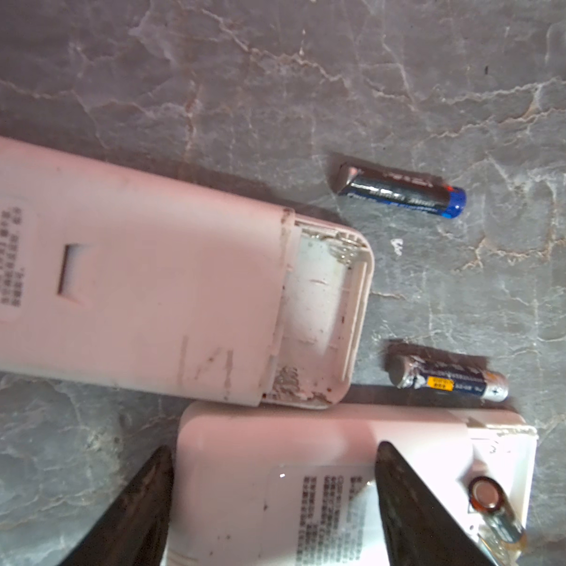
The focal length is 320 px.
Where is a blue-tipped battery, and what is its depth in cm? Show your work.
Pixel: (401, 196)
Edge pixels: (337, 176), (465, 204)
Apparent size = sqrt((465 - 337)^2 + (204 - 176)^2) = 131 px
Real size: about 4.4 cm
Depth = focal length * real size / apparent size = 320 * 4.4 / 131 = 10.7 cm
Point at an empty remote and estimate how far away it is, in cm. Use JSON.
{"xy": [70, 264], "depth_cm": 7.9}
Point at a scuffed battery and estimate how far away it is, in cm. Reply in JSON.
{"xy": [448, 380], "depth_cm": 10.8}
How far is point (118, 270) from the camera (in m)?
0.080
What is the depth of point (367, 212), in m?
0.108
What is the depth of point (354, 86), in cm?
10.5
